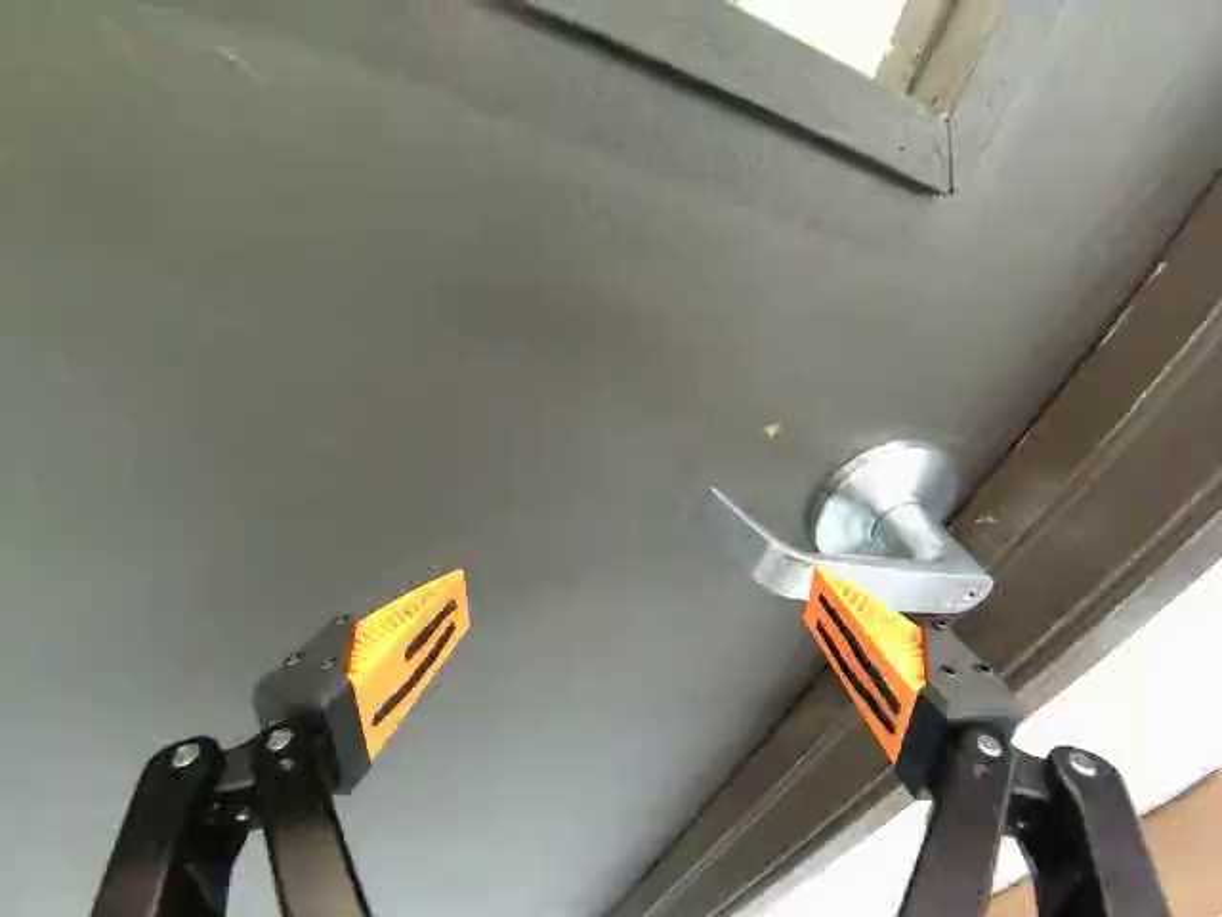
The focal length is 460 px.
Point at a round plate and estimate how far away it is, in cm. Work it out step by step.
Location: (898, 472)
Edge pixels: (810, 536), (948, 462)
Size in pixels = sqrt((948 - 810)^2 + (536 - 462)^2) = 157 px
Physical size ≈ 8.4 cm
Depth = focal length * physical size / size in pixels = 460 * 8.4 / 157 = 24.6 cm
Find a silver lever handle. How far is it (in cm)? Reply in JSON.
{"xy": [881, 535], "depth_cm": 25.2}
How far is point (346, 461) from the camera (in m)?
0.192
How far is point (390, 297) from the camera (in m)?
0.162
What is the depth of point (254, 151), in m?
0.133
